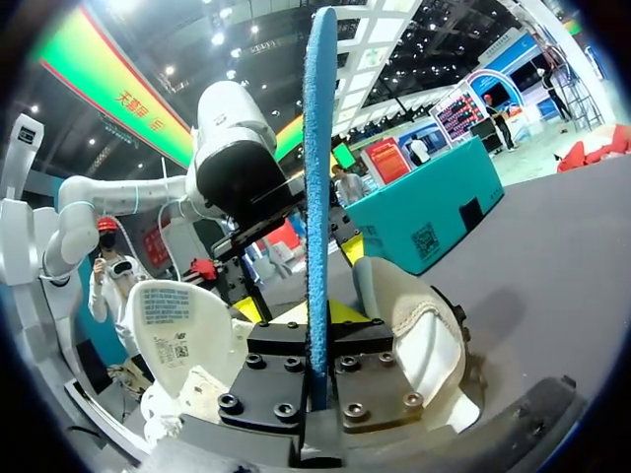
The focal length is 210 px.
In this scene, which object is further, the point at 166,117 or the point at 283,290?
the point at 166,117

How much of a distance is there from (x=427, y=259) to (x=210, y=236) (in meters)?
5.75

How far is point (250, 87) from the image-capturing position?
5.33 meters

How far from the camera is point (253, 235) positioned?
0.634ft

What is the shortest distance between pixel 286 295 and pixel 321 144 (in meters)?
0.59

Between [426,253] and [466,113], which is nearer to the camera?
[426,253]

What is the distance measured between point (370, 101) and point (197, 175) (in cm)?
947.1

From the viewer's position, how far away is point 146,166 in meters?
4.95

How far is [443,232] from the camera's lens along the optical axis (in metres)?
0.29

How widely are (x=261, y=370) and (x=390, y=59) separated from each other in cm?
885.2

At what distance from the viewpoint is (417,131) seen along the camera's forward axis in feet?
23.29

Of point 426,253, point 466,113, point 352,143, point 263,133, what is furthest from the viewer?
point 352,143

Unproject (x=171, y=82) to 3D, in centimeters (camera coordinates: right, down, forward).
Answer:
(-404.8, -399.8, 361.3)

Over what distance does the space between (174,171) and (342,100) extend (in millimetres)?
6877

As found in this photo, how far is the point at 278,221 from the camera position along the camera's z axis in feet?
0.65

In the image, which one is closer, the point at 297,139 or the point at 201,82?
the point at 201,82

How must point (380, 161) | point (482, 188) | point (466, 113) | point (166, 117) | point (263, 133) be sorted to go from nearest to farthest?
1. point (263, 133)
2. point (482, 188)
3. point (166, 117)
4. point (466, 113)
5. point (380, 161)

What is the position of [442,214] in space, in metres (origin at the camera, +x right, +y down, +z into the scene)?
(0.196, -0.021, 0.289)

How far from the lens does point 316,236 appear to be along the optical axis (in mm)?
75

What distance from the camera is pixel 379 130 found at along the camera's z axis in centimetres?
790.6

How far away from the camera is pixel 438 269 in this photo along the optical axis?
0.27 metres

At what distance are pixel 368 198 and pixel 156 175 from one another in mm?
8006

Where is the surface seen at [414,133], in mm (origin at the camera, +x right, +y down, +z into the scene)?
(3882, -3774, 7172)
